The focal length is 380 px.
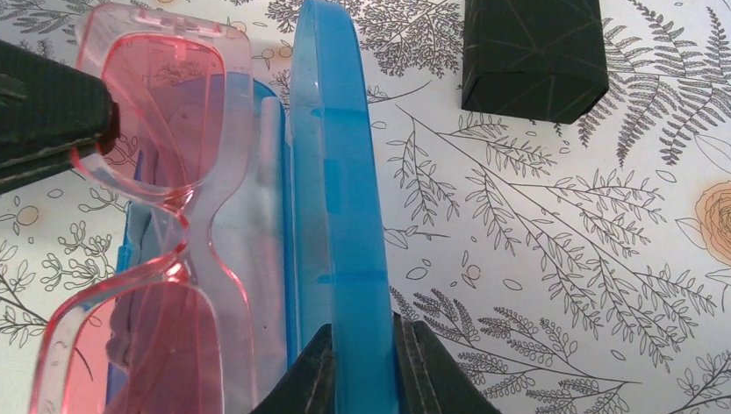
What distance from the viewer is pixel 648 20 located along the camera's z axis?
0.196 m

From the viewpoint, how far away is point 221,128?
0.113 meters

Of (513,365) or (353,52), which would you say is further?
(513,365)

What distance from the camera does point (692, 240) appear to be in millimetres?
158

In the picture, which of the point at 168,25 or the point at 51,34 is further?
the point at 51,34

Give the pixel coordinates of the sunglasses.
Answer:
(162, 225)

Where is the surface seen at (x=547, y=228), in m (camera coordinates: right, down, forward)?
(0.078, 0.009, 0.161)

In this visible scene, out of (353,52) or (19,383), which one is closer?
(353,52)

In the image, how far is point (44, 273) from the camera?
156 millimetres

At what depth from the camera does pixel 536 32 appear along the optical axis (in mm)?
148

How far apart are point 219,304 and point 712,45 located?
0.258 m

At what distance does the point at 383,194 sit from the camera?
0.166 meters

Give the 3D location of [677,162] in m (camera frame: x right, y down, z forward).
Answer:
(0.143, -0.020, 0.170)

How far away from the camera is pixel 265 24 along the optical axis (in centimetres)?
19.6

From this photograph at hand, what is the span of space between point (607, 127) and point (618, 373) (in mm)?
108

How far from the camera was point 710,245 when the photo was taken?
0.158 m

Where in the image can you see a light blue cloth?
(250, 252)

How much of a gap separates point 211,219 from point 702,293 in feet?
0.621

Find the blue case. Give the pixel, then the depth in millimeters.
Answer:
[341,182], 86 millimeters

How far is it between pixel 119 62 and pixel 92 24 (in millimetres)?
13
